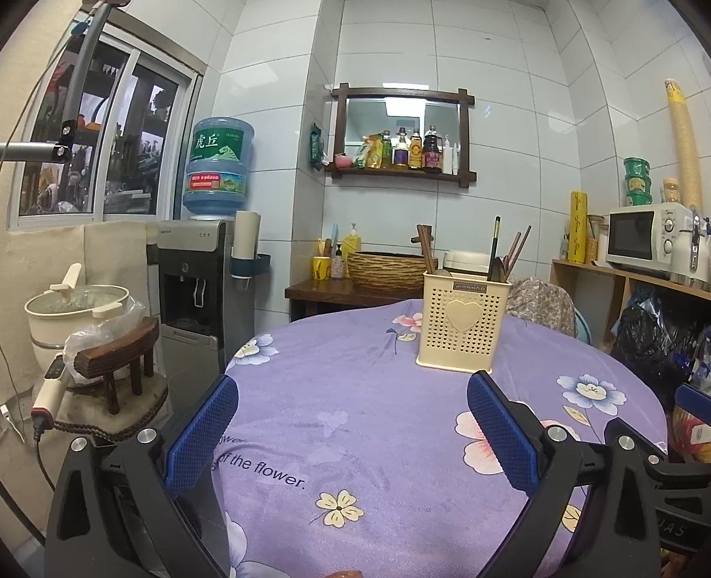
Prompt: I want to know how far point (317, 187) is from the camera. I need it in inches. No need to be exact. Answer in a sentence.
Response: Looking through the camera, point (317, 187) is about 53in away.

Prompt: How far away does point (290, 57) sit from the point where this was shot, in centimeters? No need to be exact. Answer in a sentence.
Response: The estimated depth of point (290, 57) from the camera is 98cm.

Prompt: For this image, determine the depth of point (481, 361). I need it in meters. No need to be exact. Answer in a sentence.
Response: The estimated depth of point (481, 361) from the camera is 0.43m.

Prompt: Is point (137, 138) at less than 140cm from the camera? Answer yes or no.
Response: Yes.

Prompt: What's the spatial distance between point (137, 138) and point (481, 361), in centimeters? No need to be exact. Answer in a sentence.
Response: The actual distance between point (137, 138) and point (481, 361) is close to 139cm.

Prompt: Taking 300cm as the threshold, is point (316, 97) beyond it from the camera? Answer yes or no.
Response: No.

